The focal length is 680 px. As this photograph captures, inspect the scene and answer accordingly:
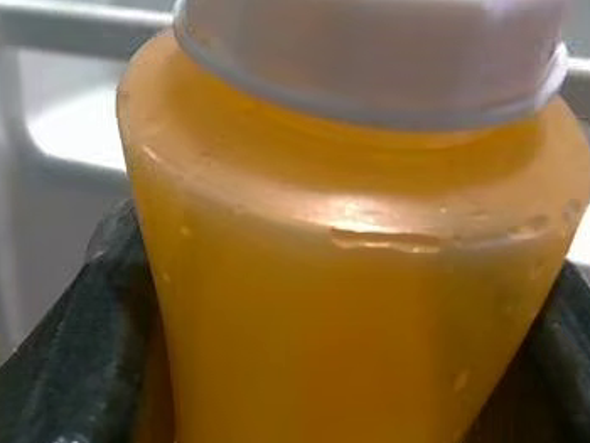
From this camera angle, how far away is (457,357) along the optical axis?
0.064 metres

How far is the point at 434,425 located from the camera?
6.8cm

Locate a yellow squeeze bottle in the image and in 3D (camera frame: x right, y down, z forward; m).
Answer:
[349,300], at (0.004, 0.007, 0.057)

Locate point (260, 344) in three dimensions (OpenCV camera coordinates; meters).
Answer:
(-0.003, 0.011, 0.061)

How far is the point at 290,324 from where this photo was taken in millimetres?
59

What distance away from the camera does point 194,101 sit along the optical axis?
0.061 metres

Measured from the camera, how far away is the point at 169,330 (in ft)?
0.218

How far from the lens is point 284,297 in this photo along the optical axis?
0.188ft

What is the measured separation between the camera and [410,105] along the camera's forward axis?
0.055 m

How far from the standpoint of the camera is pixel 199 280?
0.198 feet

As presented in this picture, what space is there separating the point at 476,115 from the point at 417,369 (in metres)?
0.023

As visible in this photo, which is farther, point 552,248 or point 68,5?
point 68,5

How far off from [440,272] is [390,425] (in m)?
0.019

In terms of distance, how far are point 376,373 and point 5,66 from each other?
188mm

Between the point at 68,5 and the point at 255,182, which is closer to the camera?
the point at 255,182

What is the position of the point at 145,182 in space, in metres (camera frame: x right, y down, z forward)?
(-0.013, -0.003, 0.061)
